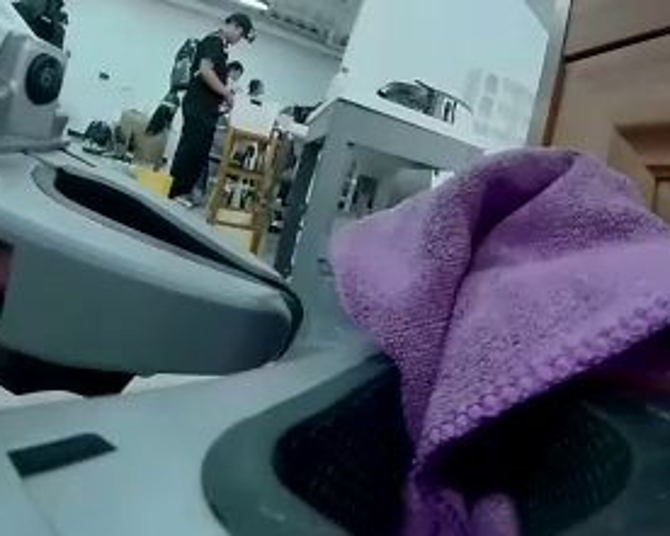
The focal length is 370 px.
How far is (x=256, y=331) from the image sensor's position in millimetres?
111

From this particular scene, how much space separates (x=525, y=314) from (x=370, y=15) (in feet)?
11.000

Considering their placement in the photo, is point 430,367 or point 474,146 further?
point 474,146

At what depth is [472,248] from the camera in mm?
94

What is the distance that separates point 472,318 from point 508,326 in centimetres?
1.0

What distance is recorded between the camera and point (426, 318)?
90 millimetres

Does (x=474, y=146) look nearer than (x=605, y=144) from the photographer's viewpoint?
No

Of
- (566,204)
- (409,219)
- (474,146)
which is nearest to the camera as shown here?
(566,204)

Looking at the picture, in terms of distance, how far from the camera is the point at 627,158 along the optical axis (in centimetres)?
9.3

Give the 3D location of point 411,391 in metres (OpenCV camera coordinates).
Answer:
(0.017, 0.030, 0.090)

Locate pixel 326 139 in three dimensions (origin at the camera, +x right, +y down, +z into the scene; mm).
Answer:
(-28, -281, 801)

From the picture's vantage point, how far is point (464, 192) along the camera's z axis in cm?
9.6

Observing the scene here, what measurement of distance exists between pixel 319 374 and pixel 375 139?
0.780 meters

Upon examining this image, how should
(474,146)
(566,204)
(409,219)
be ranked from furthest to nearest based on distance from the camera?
(474,146), (409,219), (566,204)

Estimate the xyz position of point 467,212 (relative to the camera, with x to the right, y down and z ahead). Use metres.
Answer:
(0.035, -0.014, 0.094)

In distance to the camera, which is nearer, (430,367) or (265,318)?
(430,367)

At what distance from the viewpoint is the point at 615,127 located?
0.096 metres

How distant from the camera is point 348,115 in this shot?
776 millimetres

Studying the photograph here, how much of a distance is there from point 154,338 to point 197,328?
0.011m

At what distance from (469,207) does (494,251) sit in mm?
14

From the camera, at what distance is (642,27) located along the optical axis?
7.9cm

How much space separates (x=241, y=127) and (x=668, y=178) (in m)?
2.189

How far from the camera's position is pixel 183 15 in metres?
4.545
